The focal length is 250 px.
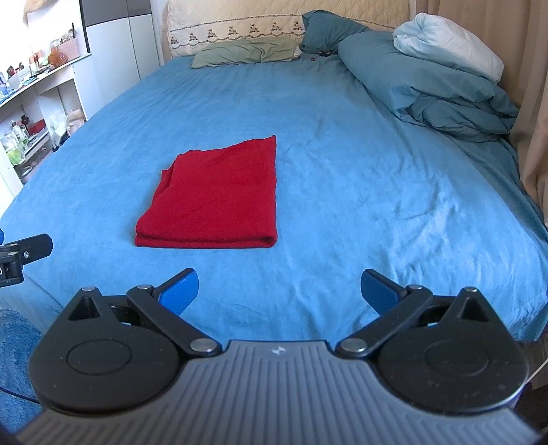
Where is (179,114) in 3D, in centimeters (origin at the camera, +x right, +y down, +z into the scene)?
(-32.5, -33.6, 75.6)

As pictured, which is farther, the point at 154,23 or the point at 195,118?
the point at 154,23

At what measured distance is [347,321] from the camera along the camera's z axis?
0.267 metres

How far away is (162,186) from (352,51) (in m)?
1.080

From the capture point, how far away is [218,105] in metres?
0.795

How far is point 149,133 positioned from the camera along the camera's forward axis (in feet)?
2.150

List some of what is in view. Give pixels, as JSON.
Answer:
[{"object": "curtain", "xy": [527, 85]}]

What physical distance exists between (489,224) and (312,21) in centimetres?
170.4

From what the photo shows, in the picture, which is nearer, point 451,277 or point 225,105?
point 451,277

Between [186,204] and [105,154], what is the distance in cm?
40.4

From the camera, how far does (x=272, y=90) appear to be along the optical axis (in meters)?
0.888

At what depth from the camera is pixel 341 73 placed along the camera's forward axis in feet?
3.571

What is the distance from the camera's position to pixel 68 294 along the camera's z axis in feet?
0.827

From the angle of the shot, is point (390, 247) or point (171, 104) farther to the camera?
point (171, 104)

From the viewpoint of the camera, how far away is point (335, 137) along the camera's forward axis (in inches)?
24.26

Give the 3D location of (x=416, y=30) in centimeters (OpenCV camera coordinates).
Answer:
(48.7, -64.4, 61.1)

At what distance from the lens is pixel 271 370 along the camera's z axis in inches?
2.01

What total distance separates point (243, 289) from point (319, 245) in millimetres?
129
